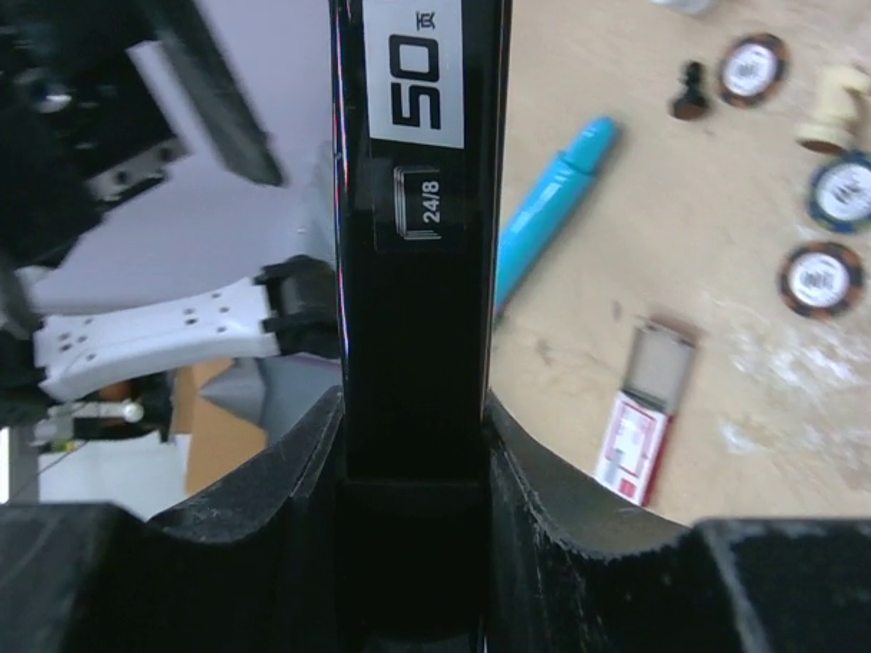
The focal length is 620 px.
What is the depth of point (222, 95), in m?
0.200
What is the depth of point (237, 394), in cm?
94.2
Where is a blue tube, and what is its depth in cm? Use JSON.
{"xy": [560, 188], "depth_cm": 43.3}
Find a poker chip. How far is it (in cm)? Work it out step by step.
Location: (823, 277)
Endpoints: (821, 242), (821, 318)
Apparent size = 318 - 242 = 76 px
Actual size ≈ 3.9 cm
Distance = focal length * actual size / apparent size = 620 * 3.9 / 76 = 31.8 cm
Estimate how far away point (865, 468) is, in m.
0.300
